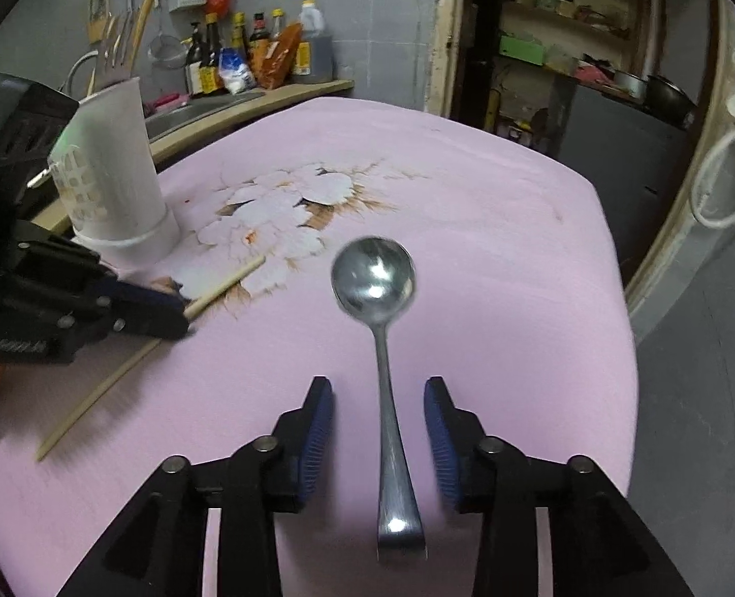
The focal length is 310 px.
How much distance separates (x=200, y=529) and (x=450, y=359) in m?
0.121

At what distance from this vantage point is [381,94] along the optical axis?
0.694 meters

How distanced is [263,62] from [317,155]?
0.616m

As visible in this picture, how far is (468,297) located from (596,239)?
0.156m

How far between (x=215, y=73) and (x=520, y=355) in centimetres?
92.8

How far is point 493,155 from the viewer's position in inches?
12.41

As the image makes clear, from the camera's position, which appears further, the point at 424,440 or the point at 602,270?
the point at 602,270

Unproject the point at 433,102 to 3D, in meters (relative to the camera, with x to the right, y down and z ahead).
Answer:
(0.163, -0.492, 0.662)

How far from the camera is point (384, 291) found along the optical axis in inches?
6.45

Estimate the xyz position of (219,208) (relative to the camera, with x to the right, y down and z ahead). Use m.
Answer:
(-0.120, -0.073, 0.227)

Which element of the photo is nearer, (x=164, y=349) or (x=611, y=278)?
(x=164, y=349)

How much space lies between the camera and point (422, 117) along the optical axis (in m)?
0.381

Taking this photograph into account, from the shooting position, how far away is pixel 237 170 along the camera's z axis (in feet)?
0.915

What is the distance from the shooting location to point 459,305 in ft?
0.527

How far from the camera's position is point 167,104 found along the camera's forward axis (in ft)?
2.150

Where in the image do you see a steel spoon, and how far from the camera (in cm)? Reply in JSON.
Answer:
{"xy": [383, 331], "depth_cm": 15.0}

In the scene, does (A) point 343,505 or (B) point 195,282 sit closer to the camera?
(A) point 343,505

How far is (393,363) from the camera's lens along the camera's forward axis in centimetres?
13.8
